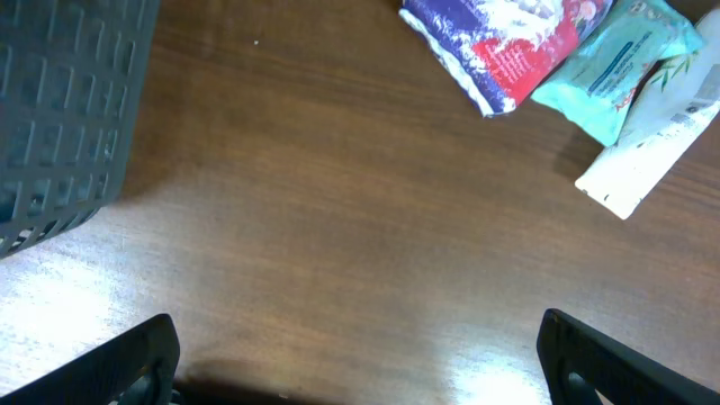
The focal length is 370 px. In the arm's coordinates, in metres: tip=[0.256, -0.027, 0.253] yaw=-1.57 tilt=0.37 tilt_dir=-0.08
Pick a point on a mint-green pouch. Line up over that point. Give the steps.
Mint-green pouch: pixel (644, 34)
Spot straight below the gripper: (351, 215)
Error right in the picture ≈ 0.246 m
Error up in the picture ≈ 0.161 m
Picture right, in the arm's axes = (cos(yaw), sin(yaw)) = (cos(-1.57), sin(-1.57)) = (0.001, -1.000)
Picture up, in the arm's axes = (-sin(yaw), cos(yaw)) = (1.000, 0.001)
Move = error right × picture right + error up × picture up = 0.246 × (0.001, -1.000) + 0.161 × (1.000, 0.001) = (0.161, -0.246) m
Goal = tip + move = (0.256, -0.027) + (0.161, -0.246) = (0.417, -0.273) m
Length of the move = √(0.161² + (-0.246)²) = 0.294 m
Lined up before the move (within 0.02 m)? 0.294 ≥ 0.02, so no
